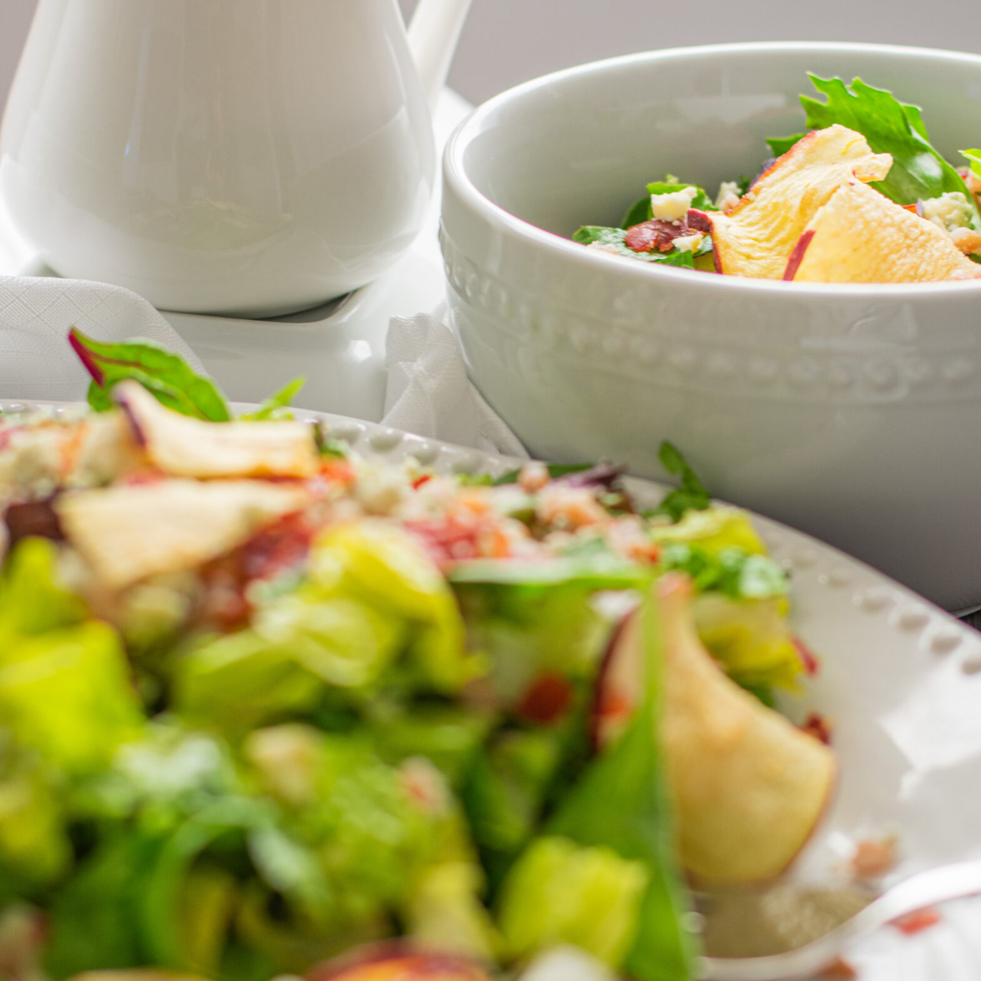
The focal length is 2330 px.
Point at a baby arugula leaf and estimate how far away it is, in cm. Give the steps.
Position in the image: (886, 138)
Edge pixels: (811, 75), (969, 196)
Size in the image = √((969 − 811)² + (196 − 75)²) = 199 px
Physical size ≈ 4.0 cm
Distance from the camera = focal length × physical size ÷ size in the image = 2330 × 4.0 ÷ 199 = 46.8 cm
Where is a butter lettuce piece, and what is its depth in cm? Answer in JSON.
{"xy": [638, 828], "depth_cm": 33.0}
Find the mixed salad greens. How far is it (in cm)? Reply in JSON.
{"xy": [863, 205], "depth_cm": 41.6}
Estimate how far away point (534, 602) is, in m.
0.346
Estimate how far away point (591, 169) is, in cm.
48.6
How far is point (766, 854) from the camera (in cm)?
34.9
